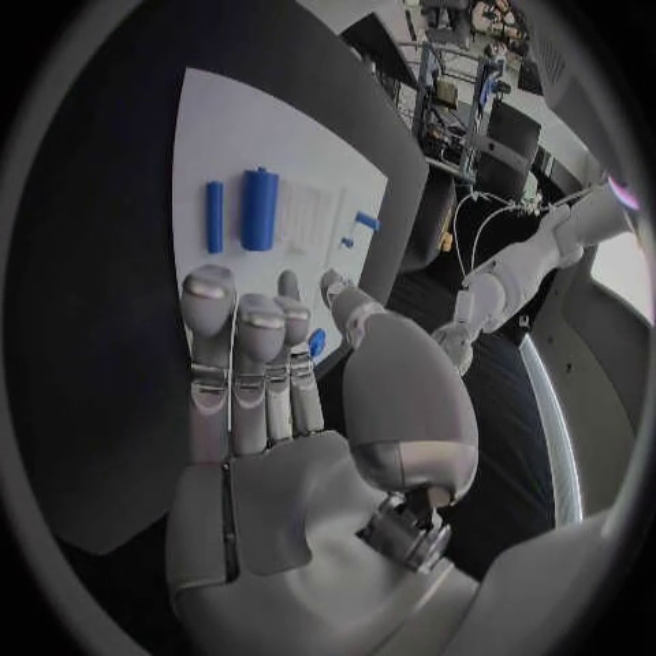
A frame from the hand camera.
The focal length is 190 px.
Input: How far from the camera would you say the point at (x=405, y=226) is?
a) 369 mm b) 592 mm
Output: b
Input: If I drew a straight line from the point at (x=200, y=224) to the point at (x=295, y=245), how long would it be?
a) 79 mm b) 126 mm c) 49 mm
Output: b
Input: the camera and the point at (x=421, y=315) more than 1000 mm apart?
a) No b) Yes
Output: b
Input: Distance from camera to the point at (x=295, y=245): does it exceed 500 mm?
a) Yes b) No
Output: b
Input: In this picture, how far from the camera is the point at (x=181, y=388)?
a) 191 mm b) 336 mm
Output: a
